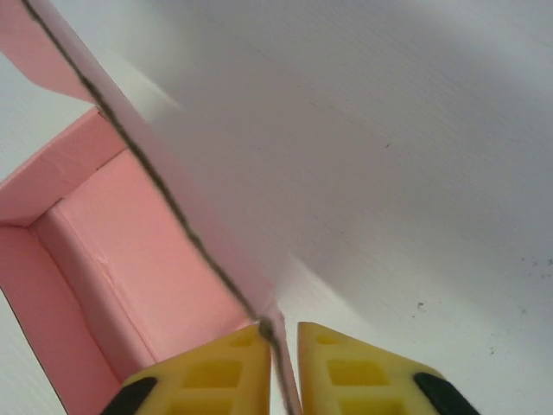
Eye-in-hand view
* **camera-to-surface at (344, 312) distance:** 195 mm
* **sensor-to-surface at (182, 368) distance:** 68 mm
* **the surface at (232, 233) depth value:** 212 mm
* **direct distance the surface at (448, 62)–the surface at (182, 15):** 181 mm
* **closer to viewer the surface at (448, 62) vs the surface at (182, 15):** the surface at (448, 62)
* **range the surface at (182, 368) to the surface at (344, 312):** 143 mm
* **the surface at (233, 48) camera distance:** 227 mm
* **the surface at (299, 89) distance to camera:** 215 mm
